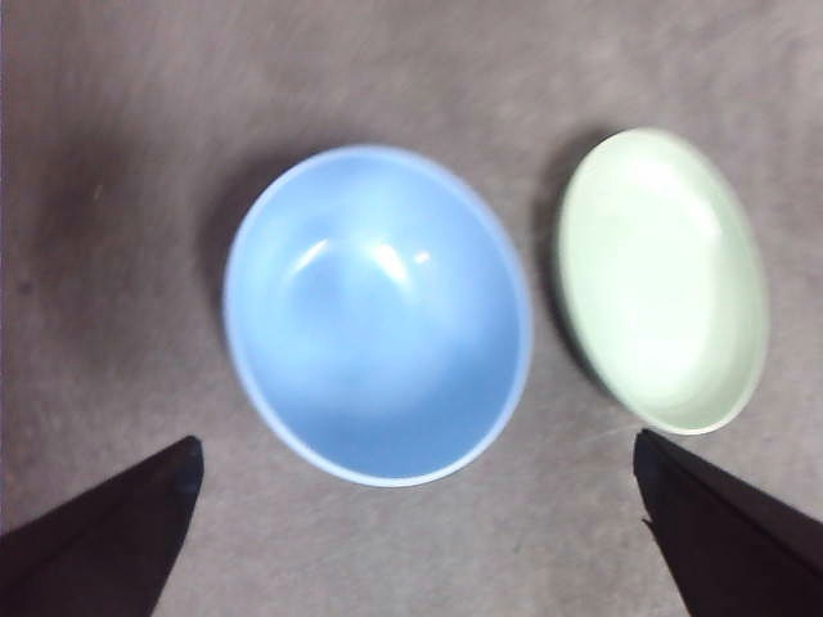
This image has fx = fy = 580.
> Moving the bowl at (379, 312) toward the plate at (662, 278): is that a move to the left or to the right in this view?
Right
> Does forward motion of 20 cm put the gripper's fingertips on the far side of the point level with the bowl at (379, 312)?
Yes
